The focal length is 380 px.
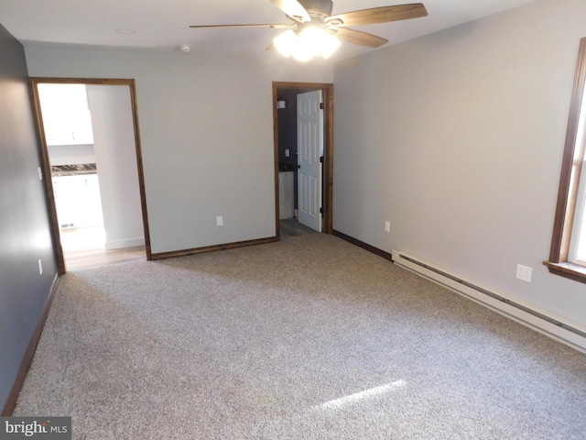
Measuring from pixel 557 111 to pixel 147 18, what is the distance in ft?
9.60

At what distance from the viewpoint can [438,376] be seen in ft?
7.55

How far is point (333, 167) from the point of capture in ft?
16.8

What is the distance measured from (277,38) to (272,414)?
2.07 m

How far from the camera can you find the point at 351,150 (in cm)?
472

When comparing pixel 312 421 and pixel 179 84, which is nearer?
pixel 312 421

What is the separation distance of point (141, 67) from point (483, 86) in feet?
10.9

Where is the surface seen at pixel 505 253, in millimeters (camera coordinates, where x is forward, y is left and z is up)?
(2990, -1677, -263)

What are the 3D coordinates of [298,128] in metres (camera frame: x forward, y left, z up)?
(5.75, -0.08, 1.38)

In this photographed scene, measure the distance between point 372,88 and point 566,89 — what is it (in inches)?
82.0

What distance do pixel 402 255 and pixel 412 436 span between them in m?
2.34

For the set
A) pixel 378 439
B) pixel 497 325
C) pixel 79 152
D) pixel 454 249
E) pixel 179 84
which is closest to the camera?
pixel 378 439

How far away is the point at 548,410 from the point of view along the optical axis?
6.59 feet

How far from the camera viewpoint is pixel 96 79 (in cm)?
385

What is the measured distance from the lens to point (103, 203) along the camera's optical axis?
16.1ft

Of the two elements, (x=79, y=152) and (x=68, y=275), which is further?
(x=79, y=152)

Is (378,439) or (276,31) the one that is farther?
(276,31)

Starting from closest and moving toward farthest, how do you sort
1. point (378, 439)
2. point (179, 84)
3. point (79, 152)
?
point (378, 439) → point (179, 84) → point (79, 152)

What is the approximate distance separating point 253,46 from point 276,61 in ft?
2.90

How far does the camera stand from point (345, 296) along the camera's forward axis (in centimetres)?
341

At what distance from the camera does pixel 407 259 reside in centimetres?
395

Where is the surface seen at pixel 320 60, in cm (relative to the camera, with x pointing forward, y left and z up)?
(453, -33, 191)

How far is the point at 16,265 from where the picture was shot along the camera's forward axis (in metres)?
2.46
